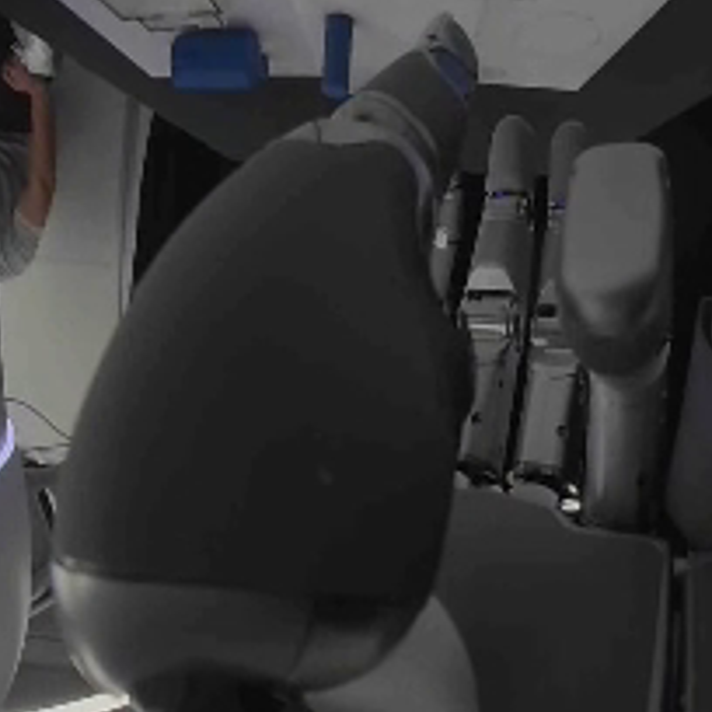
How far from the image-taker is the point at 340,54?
0.229m

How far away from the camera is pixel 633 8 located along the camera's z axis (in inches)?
8.28

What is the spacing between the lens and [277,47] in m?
0.305

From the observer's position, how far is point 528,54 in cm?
28.9

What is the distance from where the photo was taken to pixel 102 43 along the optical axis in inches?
12.41

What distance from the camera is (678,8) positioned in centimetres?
20.2

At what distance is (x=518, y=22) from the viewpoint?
0.819ft
